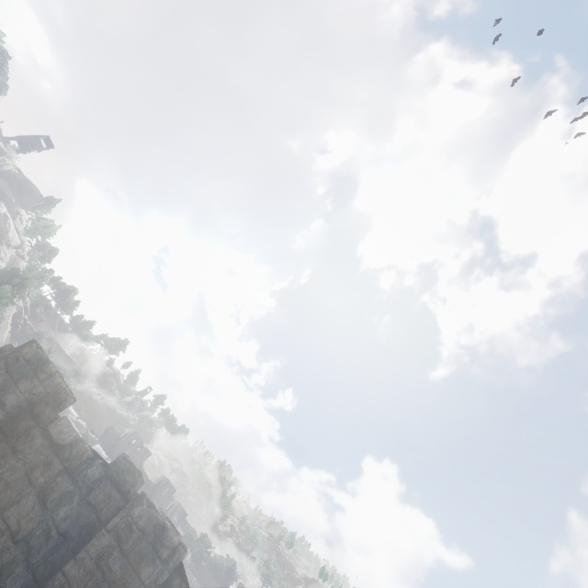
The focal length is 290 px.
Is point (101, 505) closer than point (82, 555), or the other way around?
point (82, 555)

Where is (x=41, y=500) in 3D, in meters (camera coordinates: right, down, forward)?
(-4.47, 3.66, 5.21)

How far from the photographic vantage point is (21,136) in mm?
70125

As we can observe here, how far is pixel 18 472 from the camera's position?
5.38m

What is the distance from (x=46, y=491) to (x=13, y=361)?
2754 millimetres

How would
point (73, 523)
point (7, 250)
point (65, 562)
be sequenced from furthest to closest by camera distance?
point (7, 250) > point (73, 523) > point (65, 562)

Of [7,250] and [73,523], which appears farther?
[7,250]

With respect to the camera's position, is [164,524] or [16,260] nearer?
[164,524]

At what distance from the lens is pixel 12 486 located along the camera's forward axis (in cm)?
523

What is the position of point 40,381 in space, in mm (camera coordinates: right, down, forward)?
(-5263, 1824, 6113)

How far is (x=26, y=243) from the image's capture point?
61.5m

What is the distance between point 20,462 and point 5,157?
8065cm

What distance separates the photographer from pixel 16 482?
5281 millimetres

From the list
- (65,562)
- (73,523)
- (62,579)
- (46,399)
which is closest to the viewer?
(62,579)

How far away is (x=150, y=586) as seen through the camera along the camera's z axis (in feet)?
15.1

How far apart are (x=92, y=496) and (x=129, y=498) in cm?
63

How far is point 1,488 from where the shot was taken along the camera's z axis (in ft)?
17.0

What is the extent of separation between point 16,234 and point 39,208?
83.8 feet

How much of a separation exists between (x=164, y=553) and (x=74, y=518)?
1.76 m

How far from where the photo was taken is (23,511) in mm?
5062

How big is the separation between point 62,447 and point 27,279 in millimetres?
52955

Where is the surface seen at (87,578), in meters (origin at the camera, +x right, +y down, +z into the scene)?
(-3.15, 4.34, 4.48)

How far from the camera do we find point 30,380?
608 centimetres
